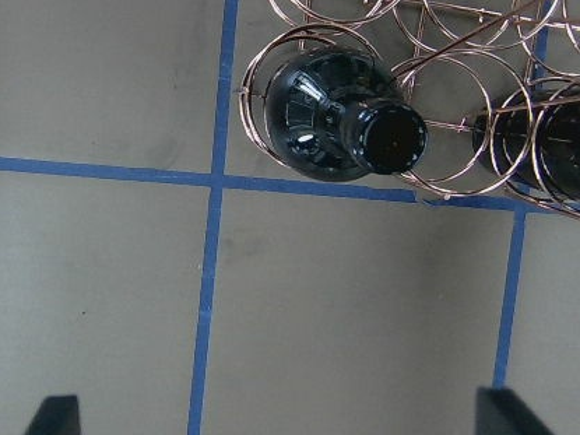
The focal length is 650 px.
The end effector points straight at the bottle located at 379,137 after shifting four centimetres to the right and six centimetres up.
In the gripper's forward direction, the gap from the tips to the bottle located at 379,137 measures eight centimetres.
